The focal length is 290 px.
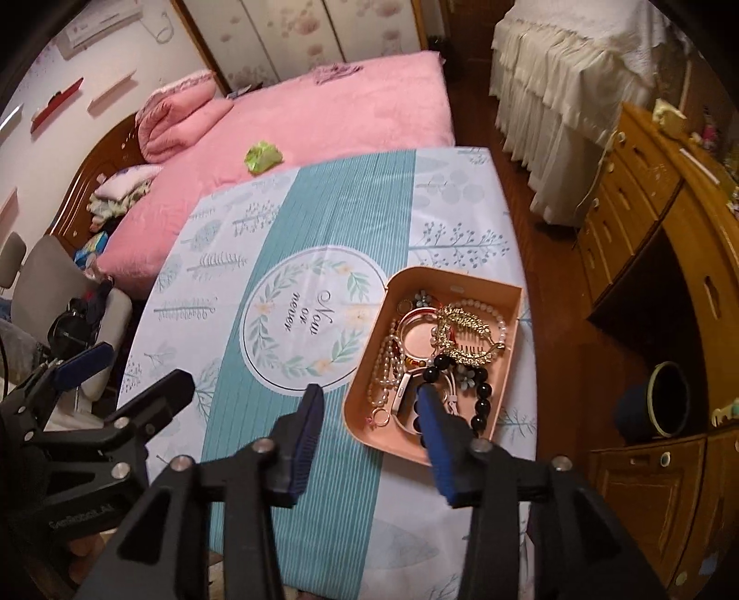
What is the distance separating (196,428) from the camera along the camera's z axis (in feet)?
0.998

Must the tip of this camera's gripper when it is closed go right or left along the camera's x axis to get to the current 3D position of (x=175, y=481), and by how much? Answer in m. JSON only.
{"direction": "left", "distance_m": 0.056}

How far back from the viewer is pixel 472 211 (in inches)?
13.84

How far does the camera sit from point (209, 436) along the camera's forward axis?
29.5cm

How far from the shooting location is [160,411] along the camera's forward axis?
3.56 inches

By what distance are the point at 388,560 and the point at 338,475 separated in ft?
0.343

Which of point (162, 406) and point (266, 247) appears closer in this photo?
point (162, 406)

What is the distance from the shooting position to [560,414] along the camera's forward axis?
0.751 metres

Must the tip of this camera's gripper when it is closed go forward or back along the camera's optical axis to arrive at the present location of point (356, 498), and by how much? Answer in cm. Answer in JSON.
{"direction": "forward", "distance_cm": 10.5}

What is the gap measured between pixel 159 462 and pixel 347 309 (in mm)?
366

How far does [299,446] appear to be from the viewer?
80mm

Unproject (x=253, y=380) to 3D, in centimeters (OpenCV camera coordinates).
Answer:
(-14.2, 7.5, 31.6)

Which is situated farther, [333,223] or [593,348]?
[593,348]

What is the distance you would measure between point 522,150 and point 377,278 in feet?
4.480

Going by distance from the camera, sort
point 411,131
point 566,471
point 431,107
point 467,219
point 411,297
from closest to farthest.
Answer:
1. point 566,471
2. point 411,297
3. point 467,219
4. point 411,131
5. point 431,107

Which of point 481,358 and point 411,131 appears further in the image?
point 411,131

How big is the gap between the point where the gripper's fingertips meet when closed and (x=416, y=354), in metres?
0.162

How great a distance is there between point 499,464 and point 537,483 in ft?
0.047

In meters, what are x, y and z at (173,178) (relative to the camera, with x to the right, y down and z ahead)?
(-1.015, -0.722, 1.067)

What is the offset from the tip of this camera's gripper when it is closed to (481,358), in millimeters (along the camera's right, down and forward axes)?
(100, 0, 114)

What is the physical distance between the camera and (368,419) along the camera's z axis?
263 mm

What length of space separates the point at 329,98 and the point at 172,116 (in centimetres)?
116.1

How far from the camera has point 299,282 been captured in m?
0.364

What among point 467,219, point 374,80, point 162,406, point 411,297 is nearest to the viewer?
point 162,406

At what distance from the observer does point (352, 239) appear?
0.376 m

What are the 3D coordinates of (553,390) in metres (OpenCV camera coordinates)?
(0.619, 0.245, 0.792)

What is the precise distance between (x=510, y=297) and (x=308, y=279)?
9.65 inches
